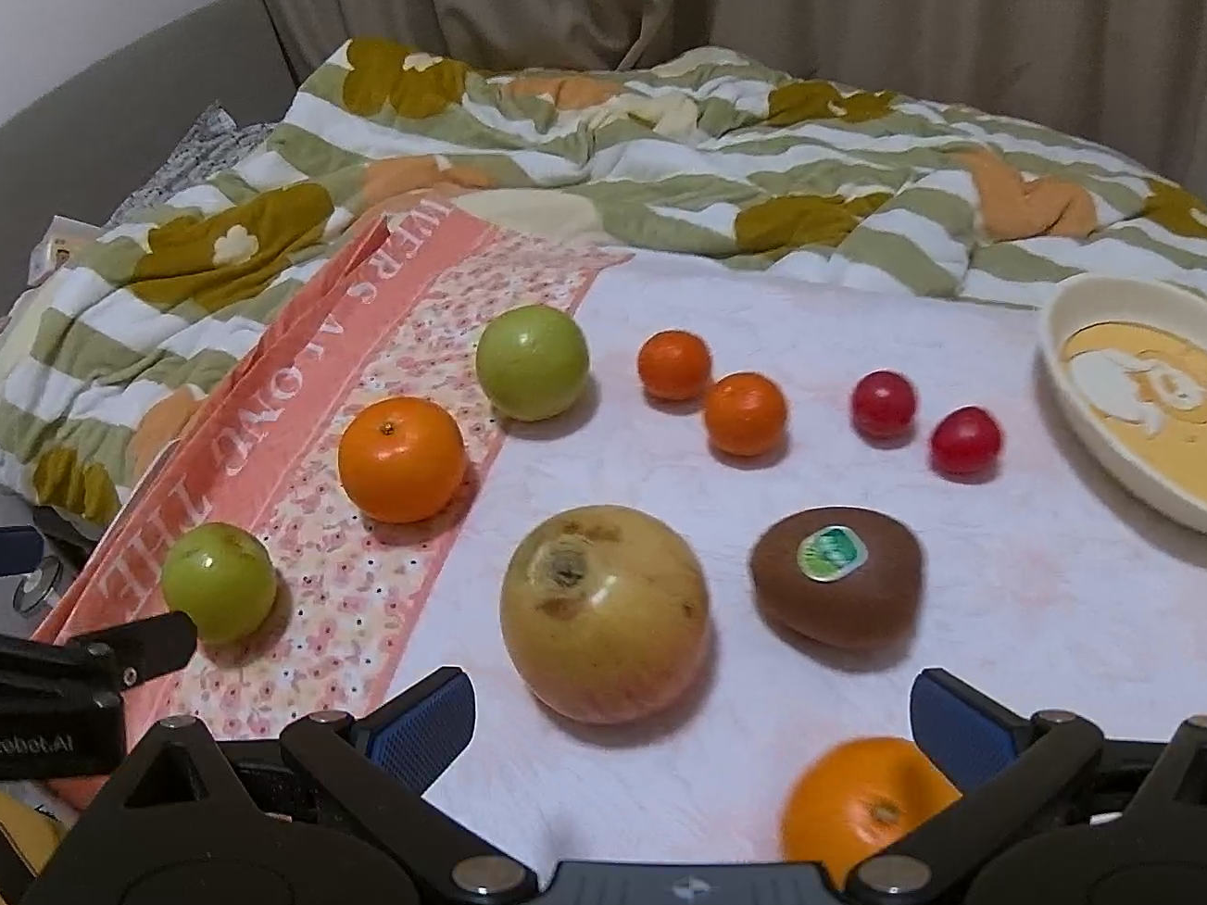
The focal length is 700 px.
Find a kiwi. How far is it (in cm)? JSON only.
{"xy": [841, 573], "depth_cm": 22.3}
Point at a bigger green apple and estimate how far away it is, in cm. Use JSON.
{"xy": [532, 360], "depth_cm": 29.9}
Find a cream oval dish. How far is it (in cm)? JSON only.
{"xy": [1186, 407], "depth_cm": 31.5}
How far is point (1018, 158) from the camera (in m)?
0.93
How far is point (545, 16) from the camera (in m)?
1.11
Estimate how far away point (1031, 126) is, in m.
1.05
